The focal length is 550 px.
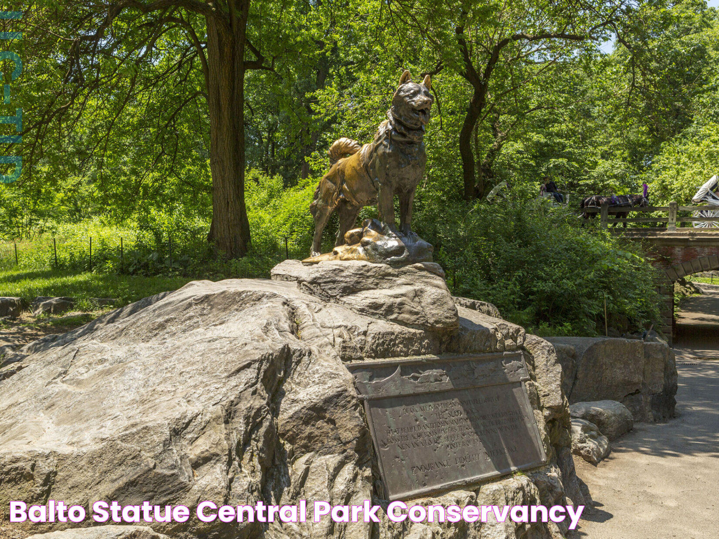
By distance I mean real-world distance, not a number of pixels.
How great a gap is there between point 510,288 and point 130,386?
7211 mm

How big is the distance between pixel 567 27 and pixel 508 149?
532cm

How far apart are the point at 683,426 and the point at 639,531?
3.36m

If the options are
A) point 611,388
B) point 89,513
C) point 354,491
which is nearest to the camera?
point 89,513

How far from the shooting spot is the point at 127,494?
247cm

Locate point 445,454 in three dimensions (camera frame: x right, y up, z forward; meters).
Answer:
(0.57, -1.23, 3.64)

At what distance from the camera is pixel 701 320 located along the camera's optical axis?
73.4 feet

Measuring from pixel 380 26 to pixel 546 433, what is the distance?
10.4 meters

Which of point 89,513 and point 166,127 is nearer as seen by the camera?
point 89,513

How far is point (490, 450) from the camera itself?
3.87 meters

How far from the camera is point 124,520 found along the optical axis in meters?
2.43

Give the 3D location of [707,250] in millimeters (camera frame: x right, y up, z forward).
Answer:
(11146, 621, 17656)

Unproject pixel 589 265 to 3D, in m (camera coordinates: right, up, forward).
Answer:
(4.24, 0.07, 10.15)

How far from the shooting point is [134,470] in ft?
8.18

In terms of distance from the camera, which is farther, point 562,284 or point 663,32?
point 663,32

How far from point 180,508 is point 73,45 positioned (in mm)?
6829

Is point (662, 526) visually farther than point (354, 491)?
Yes

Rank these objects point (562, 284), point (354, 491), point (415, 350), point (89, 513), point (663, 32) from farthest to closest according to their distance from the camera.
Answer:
1. point (663, 32)
2. point (562, 284)
3. point (415, 350)
4. point (354, 491)
5. point (89, 513)

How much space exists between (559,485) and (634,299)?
694 cm

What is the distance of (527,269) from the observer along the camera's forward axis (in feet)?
32.5

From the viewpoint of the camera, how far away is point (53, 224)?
21.4 m

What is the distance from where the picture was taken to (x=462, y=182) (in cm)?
1586

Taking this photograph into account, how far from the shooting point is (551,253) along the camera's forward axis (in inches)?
393
